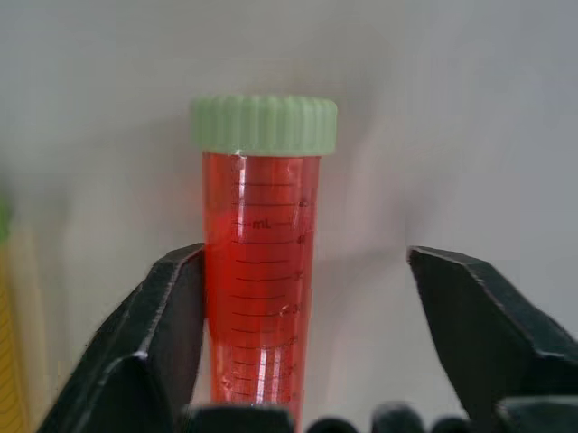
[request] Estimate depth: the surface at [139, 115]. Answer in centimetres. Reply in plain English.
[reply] The surface at [139, 115] has a depth from the camera of 10.6 centimetres.
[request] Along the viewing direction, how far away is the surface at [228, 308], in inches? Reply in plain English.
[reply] Seen from the camera, the surface at [228, 308] lies at a depth of 3.5 inches.
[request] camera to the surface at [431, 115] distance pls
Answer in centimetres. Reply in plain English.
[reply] From the lens, the surface at [431, 115] is about 10.6 centimetres away.
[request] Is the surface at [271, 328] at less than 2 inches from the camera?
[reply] no
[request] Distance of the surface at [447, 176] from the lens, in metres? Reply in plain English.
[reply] Seen from the camera, the surface at [447, 176] lies at a depth of 0.111 metres.
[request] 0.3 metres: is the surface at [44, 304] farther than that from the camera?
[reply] no
